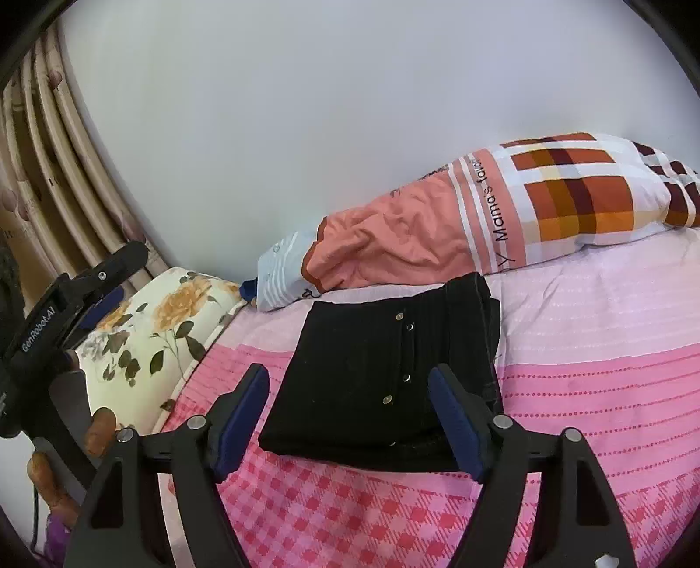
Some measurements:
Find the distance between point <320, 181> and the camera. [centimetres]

51 centimetres

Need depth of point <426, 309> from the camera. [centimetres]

29 centimetres

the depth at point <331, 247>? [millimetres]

445 millimetres

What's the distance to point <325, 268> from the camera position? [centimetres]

46 centimetres

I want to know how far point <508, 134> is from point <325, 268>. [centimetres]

39 centimetres

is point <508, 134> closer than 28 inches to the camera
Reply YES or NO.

YES

